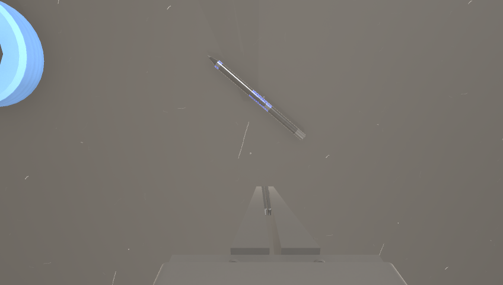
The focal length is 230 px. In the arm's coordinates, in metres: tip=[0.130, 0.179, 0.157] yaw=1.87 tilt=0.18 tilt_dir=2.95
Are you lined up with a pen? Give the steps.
Pen: at (257, 98)
Where the gripper would land: (256, 168)
Error right in the picture: about 0.000 m
Error up in the picture: about 0.069 m
Picture right, in the arm's axes = (cos(yaw), sin(yaw)) = (cos(1.87), sin(1.87)) = (-0.295, 0.956)
Picture up, in the arm's axes = (-sin(yaw), cos(yaw)) = (-0.956, -0.295)
Move = error right * picture right + error up * picture up = 0.000 * (-0.295, 0.956) + 0.069 * (-0.956, -0.295) = (-0.066, -0.020) m
New position = tip + move = (0.130, 0.179) + (-0.066, -0.020) = (0.064, 0.159) m
Distance to move = sqrt((-0.066)^2 + (-0.020)^2) = 0.069 m
Lined up (within 0.02 m)? 0.069 >= 0.02, so no
